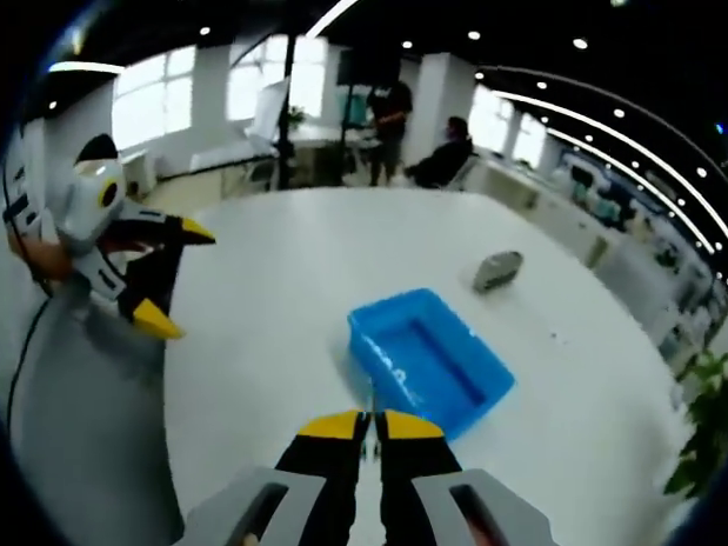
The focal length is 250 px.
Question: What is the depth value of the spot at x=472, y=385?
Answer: 0.9 ft

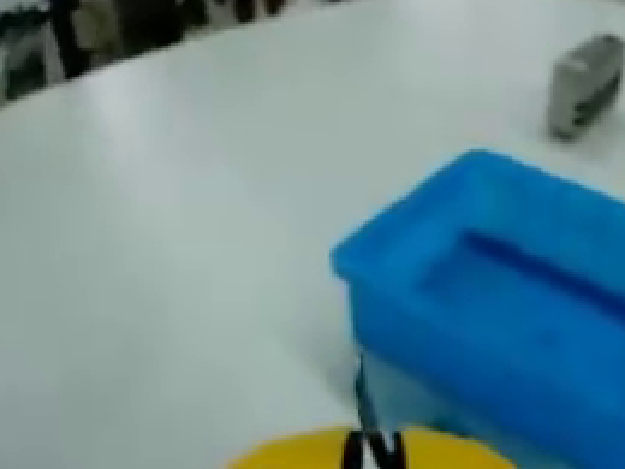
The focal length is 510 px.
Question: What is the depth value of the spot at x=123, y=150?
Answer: 1.4 ft

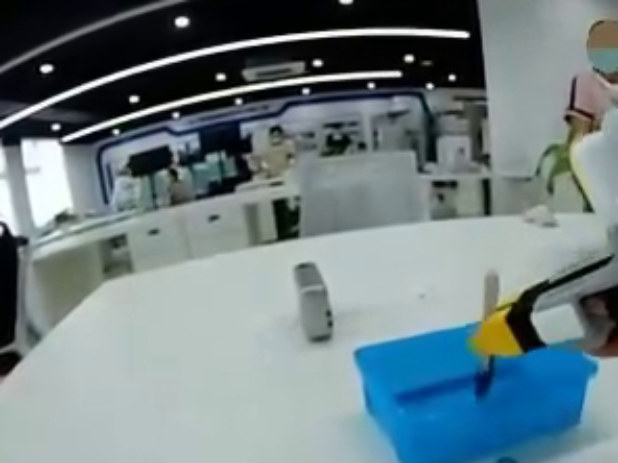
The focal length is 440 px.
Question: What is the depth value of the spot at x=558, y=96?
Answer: 8.8 ft

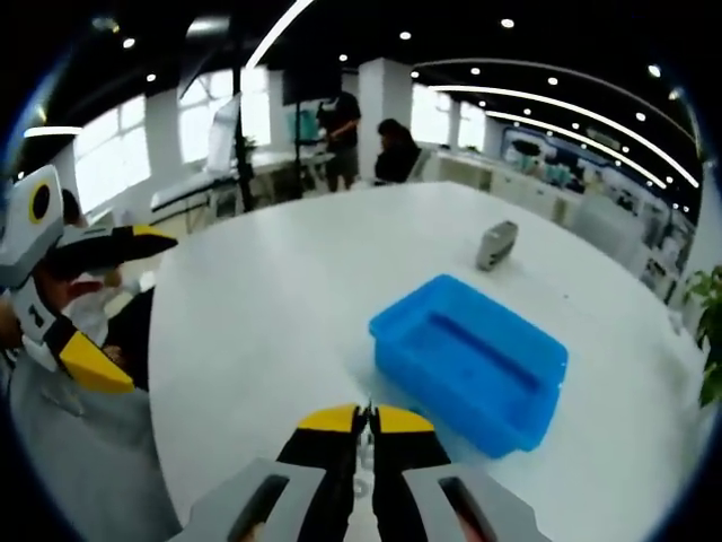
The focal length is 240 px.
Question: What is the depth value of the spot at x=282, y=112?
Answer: 10.0 ft

